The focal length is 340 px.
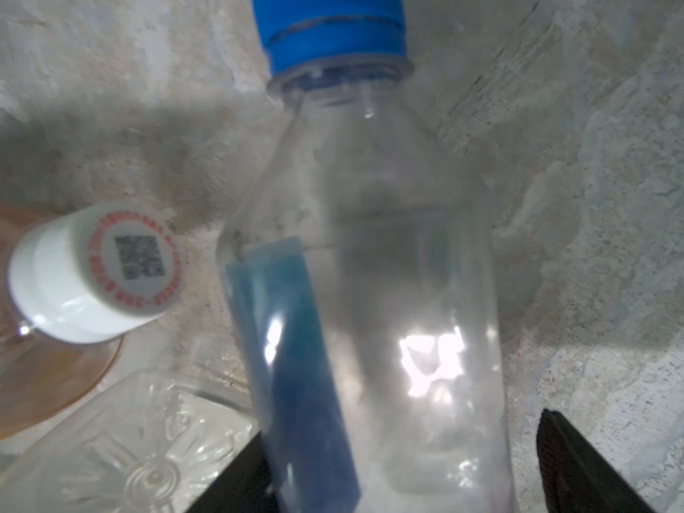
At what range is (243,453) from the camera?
86 mm

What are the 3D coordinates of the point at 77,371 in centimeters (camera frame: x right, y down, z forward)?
(-7.1, 2.9, 11.6)

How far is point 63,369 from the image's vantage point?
11.2cm

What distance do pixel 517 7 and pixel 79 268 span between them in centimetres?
12.2

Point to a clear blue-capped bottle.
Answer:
(367, 261)

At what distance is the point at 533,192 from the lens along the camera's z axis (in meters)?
0.09

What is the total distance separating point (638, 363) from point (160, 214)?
165mm

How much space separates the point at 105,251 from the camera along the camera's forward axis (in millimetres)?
92

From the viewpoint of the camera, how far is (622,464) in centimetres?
10.8

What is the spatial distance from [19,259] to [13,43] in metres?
0.08

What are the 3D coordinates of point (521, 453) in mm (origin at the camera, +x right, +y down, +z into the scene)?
(65, 67, 117)

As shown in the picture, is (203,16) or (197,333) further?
(197,333)

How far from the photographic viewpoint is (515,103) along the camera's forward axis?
0.09 meters

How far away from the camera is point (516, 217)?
0.10m

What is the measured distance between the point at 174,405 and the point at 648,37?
0.639 ft

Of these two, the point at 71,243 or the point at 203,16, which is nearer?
the point at 71,243

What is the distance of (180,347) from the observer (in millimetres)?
142
